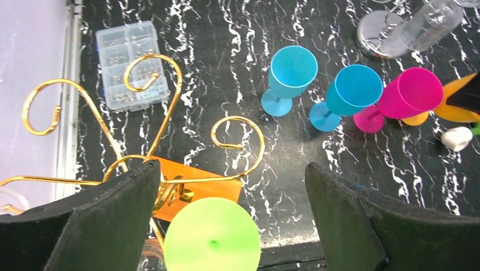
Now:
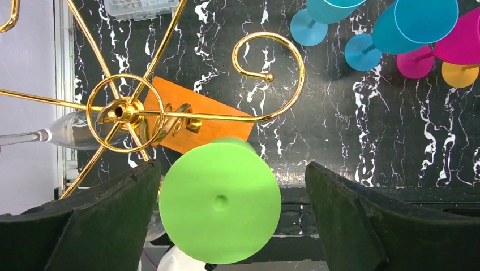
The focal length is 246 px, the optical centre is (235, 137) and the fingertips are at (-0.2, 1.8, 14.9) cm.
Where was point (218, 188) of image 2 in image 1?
[209, 234]
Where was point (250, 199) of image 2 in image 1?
[236, 241]
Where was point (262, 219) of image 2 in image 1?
[248, 257]
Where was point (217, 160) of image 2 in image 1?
[207, 211]
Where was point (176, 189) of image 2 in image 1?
[177, 240]
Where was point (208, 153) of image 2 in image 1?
[200, 206]
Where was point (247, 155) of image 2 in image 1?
[232, 205]
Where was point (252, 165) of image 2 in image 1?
[234, 213]
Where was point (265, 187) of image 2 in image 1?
[247, 229]
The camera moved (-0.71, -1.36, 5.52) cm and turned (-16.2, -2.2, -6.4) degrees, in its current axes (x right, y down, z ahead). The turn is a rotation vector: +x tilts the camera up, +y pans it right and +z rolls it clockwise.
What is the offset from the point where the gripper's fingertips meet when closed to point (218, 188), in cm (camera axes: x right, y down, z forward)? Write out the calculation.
Match in image 1: (209, 234)
Lens distortion: small
Corrected for the turn = (209, 234) rotated by (16.2, 2.2, 6.4) degrees = (214, 157)
Parallax in y = 157 - 188 = -31 px
Pixels from centre = 157 - 137 = 20 px
Depth = (focal length * move down - pixels from centre * move ahead) / parallax = (246 * (-1.36) - 20 * 5.52) / (-31) = (-334.56 - 110.4) / (-31) = -444.96 / (-31) = 14.4 cm
Right of the camera = (x - centre x) * depth / focal length = (218 - 235) * 14.4 / 246 = -1.0 cm
Down from the camera = (y - centre y) * depth / focal length = (188 - 137) * 14.4 / 246 = 3.0 cm
From the fingertips = (right, down, depth) - fingertips = (-1.0, 3.0, 14.4) - (-0.2, 1.8, 14.9) = (-0.8, 1.2, -0.5) cm
Would closing now pinch that exact spot? yes
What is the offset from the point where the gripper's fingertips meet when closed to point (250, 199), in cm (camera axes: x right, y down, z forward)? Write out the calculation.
Match in image 1: (236, 241)
Lens distortion: small
Corrected for the turn = (236, 241) rotated by (16.2, 2.2, 6.4) degrees = (238, 166)
Parallax in y = 166 - 199 = -33 px
Pixels from centre = 166 - 137 = 29 px
Depth = (focal length * move down - pixels from centre * move ahead) / parallax = (246 * (-1.36) - 29 * 5.52) / (-33) = (-334.56 - 160.08) / (-33) = -494.64 / (-33) = 15.0 cm
Right of the camera = (x - centre x) * depth / focal length = (250 - 235) * 15.0 / 246 = 0.9 cm
Down from the camera = (y - centre y) * depth / focal length = (199 - 137) * 15.0 / 246 = 3.8 cm
From the fingertips = (right, down, depth) - fingertips = (0.9, 3.8, 15.0) - (-0.2, 1.8, 14.9) = (1.1, 2.0, 0.1) cm
Would closing now pinch that exact spot? maybe
